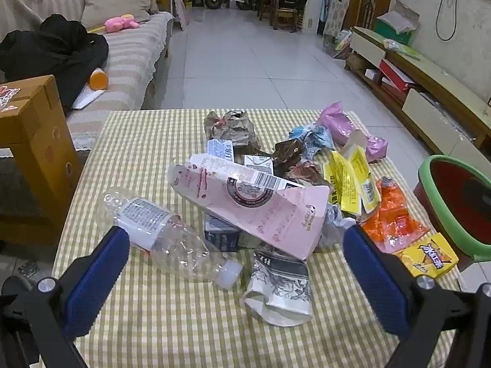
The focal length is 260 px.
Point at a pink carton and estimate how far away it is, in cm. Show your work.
Pixel: (275, 210)
Edges: (171, 184), (322, 225)
Apparent span = √((322 - 171)² + (225 - 184)²) = 156 px
Physical span ≈ 15.6 cm
Depth = focal length · physical span / apparent span = 260 · 15.6 / 156 = 26.0 cm
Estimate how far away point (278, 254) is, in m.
0.255
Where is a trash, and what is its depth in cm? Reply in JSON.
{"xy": [278, 293], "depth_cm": 23.6}
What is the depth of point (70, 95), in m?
0.595
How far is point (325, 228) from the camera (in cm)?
27.0
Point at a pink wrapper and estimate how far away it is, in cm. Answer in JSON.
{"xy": [332, 117], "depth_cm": 47.2}
